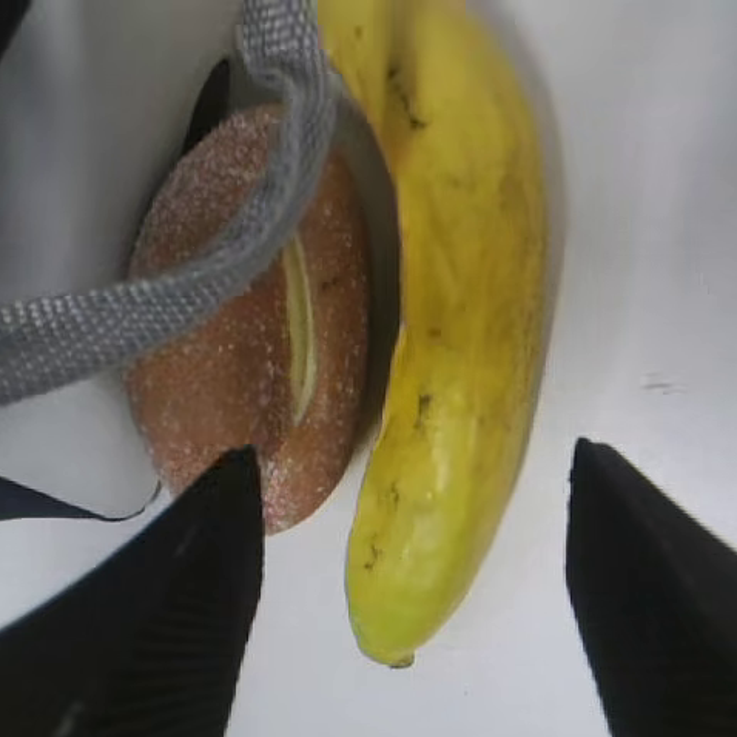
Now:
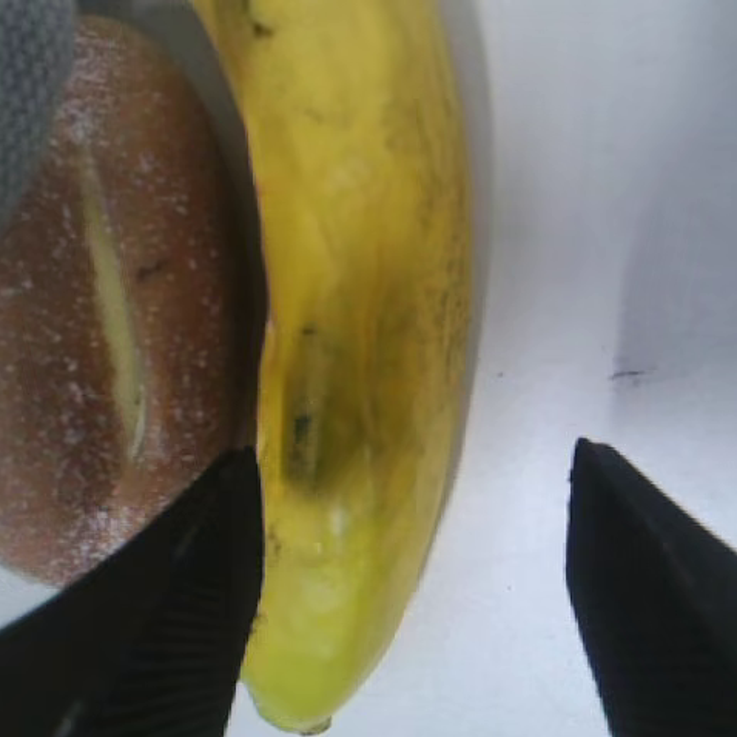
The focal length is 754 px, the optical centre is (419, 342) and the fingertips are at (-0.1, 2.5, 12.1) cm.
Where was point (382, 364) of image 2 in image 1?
[487, 360]
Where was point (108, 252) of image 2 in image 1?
[298, 271]
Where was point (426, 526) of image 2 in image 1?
[502, 496]
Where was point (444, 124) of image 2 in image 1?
[536, 196]
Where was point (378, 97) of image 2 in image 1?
[497, 173]
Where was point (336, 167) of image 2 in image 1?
[464, 220]
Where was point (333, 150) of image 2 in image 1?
[463, 208]
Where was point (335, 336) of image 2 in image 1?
[454, 339]
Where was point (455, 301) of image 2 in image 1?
[536, 322]
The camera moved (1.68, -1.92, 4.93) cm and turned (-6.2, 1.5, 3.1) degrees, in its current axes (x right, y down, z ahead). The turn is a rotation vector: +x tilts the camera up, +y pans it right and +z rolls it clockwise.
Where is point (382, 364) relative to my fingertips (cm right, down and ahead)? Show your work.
Match in image 1: (487, 360)
Lens distortion: small
With the camera's turn undone = (487, 360) rotated by (6.2, -1.5, -3.1) degrees = (466, 275)
Shift in y = 275 - 364 = -89 px
Pixels from centre = 275 - 342 = -67 px
Depth = (focal length * move down - pixels from centre * move ahead) / shift = (754 * (-1.92) - (-67) * 4.93) / (-89) = (-1447.68 - (-330.31)) / (-89) = -1117.37 / (-89) = 12.6 cm
Right of the camera = (x - centre x) * depth / focal length = (382 - 419) * 12.6 / 754 = -0.6 cm
Down from the camera = (y - centre y) * depth / focal length = (364 - 342) * 12.6 / 754 = 0.4 cm
From the fingertips = (right, down, depth) - fingertips = (-0.6, 0.4, 12.6) - (-0.1, 2.5, 12.1) = (-0.5, -2.1, 0.5) cm
Would the fingertips close on that exact spot? maybe
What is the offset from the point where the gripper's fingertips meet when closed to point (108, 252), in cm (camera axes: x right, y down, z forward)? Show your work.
Match in image 1: (298, 271)
Lens distortion: small
With the camera's turn undone = (298, 271) rotated by (6.2, -1.5, -3.1) degrees = (270, 194)
Shift in x = 270 - 108 = 162 px
Pixels from centre = 270 - 419 = -149 px
Depth = (focal length * move right - pixels from centre * move ahead) / shift = (754 * 1.68 - (-149) * 4.93) / 162 = (1266.72 - (-734.57)) / 162 = 2001.29 / 162 = 12.4 cm
Right of the camera = (x - centre x) * depth / focal length = (108 - 419) * 12.4 / 754 = -5.1 cm
Down from the camera = (y - centre y) * depth / focal length = (252 - 342) * 12.4 / 754 = -1.5 cm
From the fingertips = (right, down, depth) - fingertips = (-5.1, -1.5, 12.4) - (-0.1, 2.5, 12.1) = (-5.0, -4.0, 0.3) cm
Would the fingertips close on that exact spot? no
